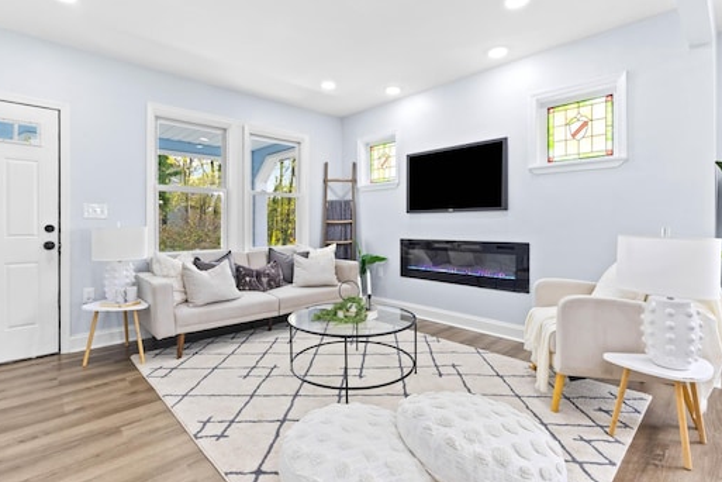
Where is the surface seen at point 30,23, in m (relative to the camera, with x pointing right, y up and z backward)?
(-2.51, 1.65, -2.96)

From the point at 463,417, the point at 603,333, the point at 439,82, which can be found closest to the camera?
the point at 463,417

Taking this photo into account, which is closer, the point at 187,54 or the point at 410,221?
the point at 187,54

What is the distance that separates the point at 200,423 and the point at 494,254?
2.89 m

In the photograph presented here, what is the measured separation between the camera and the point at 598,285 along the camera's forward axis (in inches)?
107

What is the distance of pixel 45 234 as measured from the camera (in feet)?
10.7

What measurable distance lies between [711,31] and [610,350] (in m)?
2.18

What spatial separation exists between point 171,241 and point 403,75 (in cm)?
292

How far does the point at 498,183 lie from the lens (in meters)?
3.80

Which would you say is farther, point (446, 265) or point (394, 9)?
point (446, 265)

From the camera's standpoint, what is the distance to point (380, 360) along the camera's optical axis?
3.10 meters

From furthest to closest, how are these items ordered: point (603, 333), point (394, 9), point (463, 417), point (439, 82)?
point (439, 82) > point (394, 9) > point (603, 333) > point (463, 417)

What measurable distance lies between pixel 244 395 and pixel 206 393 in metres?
0.25

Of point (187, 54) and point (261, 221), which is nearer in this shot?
point (187, 54)

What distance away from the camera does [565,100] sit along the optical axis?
342 cm

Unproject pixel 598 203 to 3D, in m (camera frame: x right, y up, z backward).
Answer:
(1.94, 0.31, -3.19)

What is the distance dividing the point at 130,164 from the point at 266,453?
3.00 m

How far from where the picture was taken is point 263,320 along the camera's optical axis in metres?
4.32

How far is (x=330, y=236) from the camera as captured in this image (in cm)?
529

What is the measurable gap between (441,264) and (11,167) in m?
3.91

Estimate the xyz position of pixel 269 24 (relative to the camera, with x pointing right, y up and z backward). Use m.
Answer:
(-0.71, 1.67, -2.99)

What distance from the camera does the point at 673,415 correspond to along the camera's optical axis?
7.32 ft

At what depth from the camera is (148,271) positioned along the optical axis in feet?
12.3
